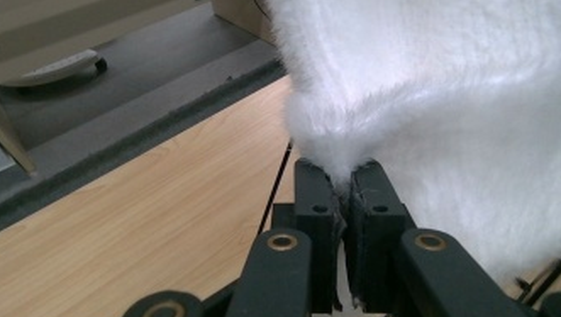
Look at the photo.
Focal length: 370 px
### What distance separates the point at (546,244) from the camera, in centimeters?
From the viewpoint of this photo, the point at (546,244) is 15.7 cm away.

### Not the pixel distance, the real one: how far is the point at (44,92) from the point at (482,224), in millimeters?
The point at (482,224) lies at a distance from the point at (44,92) of about 1922 mm.

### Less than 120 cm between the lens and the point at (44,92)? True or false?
false

